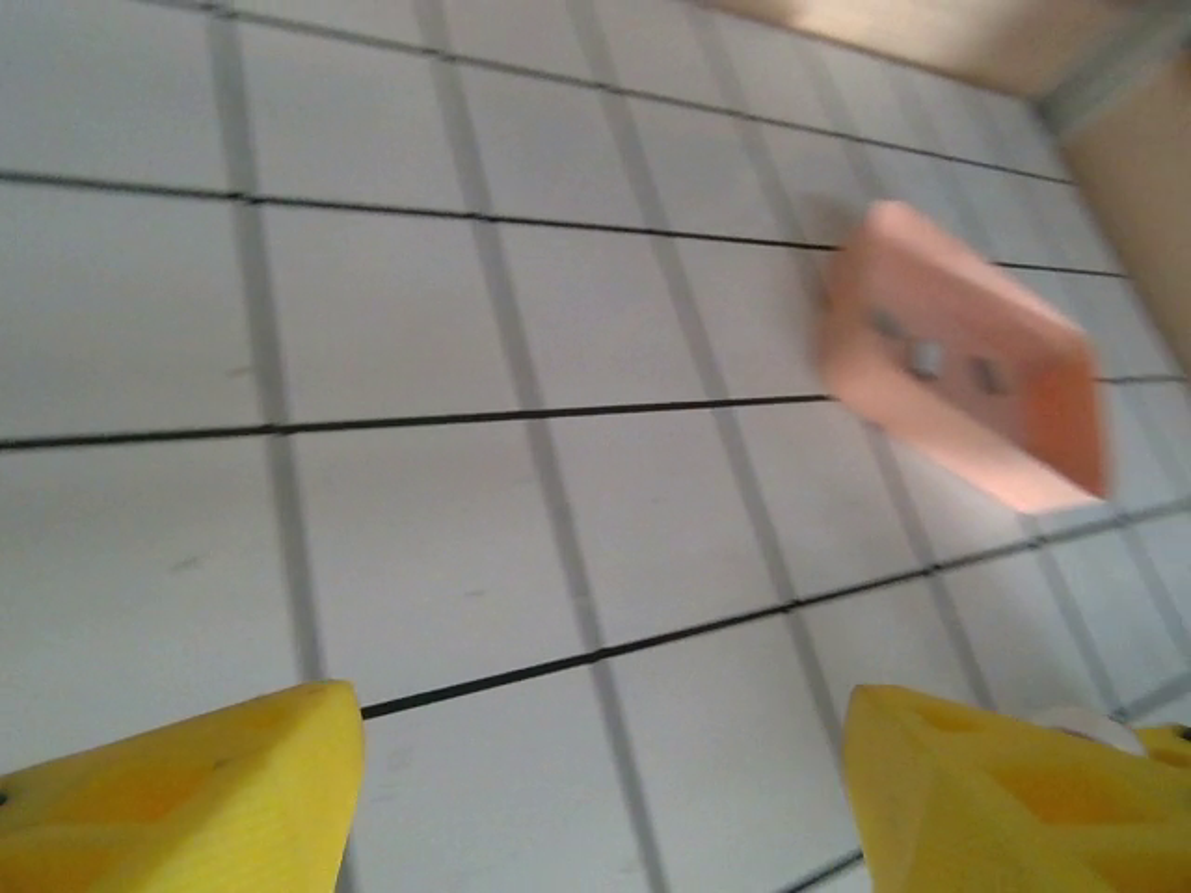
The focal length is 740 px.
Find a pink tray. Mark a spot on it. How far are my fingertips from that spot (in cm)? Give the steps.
Where the fingertips would meet: at (603, 718), depth ≈ 9.4 cm
Pink tray: at (940, 348), depth ≈ 45.7 cm
Forward = object depth - fingertip depth = 45.7 - 9.4 = 36.3 cm
Right of the fingertips ≈ 21.6 cm
Down from the fingertips ≈ -9.8 cm
Total distance = √(forward² + right² + down²) = √(36.3² + 21.6² + (-9.8)²) = 43.4 cm
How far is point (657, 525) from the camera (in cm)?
31.2
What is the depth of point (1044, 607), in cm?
40.5
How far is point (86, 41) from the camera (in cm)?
28.2
